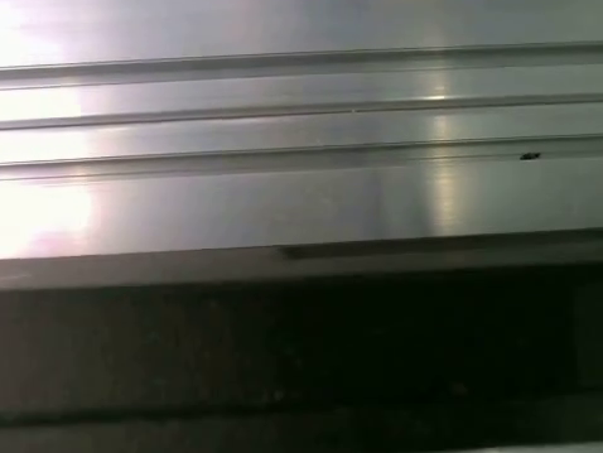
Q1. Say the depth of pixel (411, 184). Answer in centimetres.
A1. 21.7

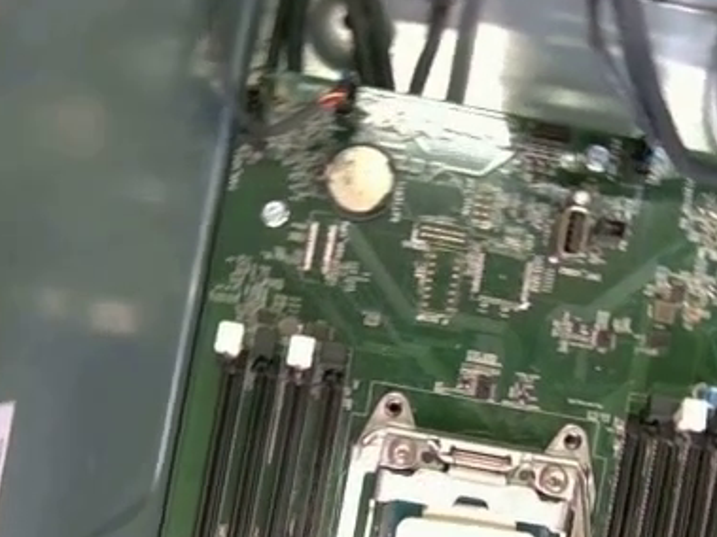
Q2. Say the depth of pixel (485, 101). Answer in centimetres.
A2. 25.2

